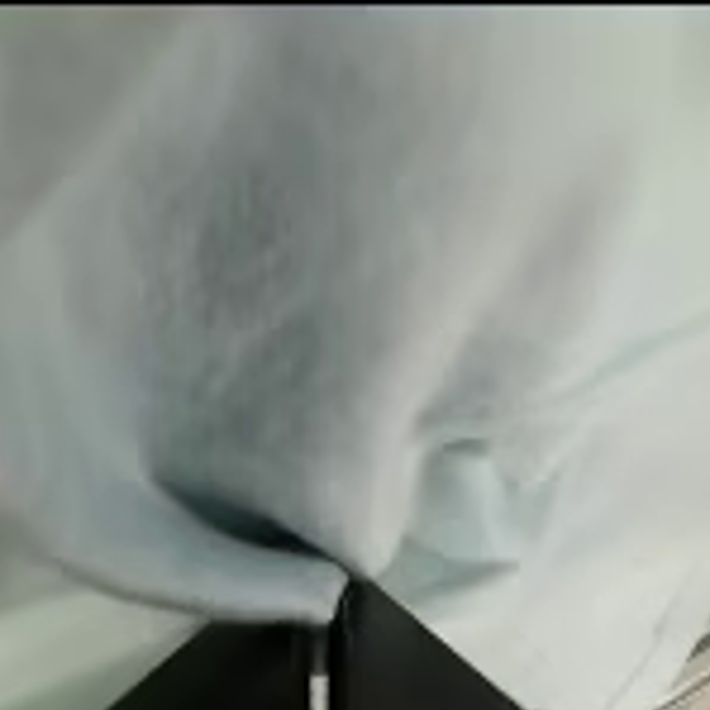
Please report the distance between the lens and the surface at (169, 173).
around 11.3 cm
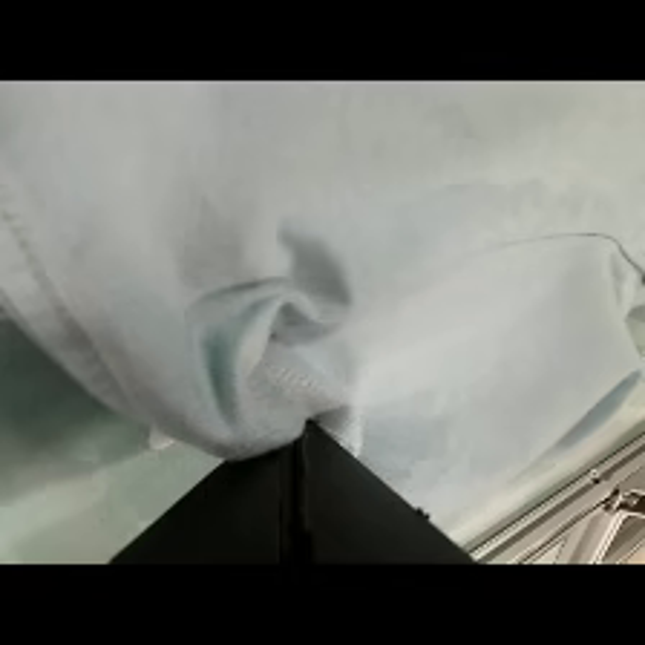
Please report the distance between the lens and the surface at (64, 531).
around 14.8 cm
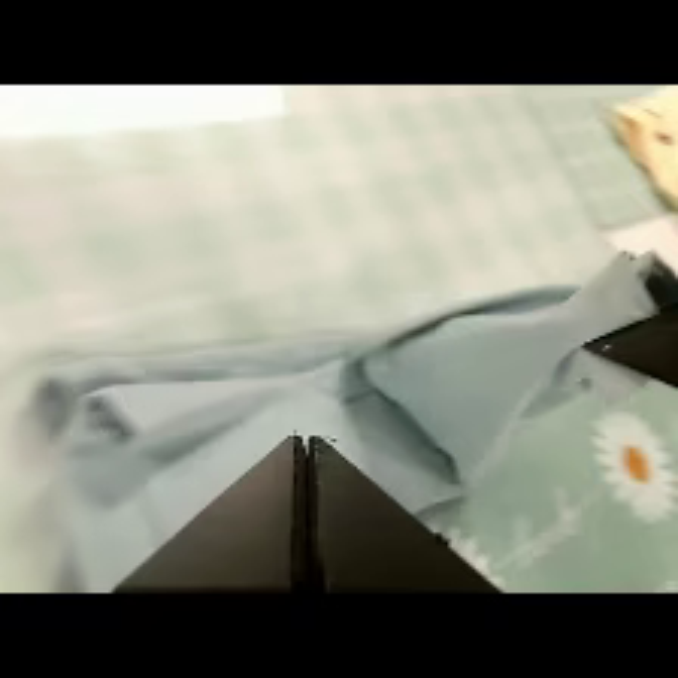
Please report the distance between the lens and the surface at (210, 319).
around 55.2 cm
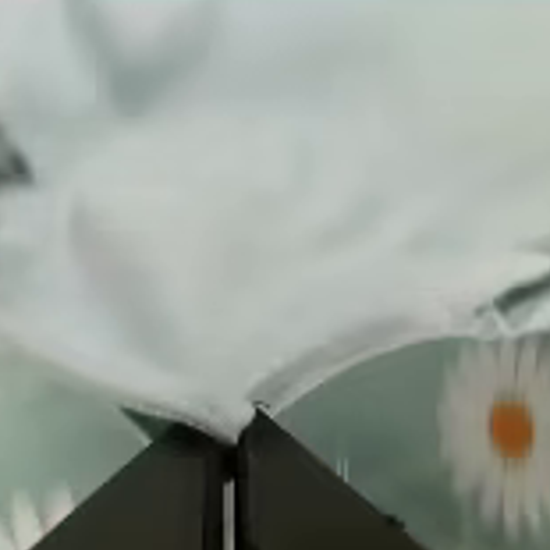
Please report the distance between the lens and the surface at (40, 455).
around 42.3 cm
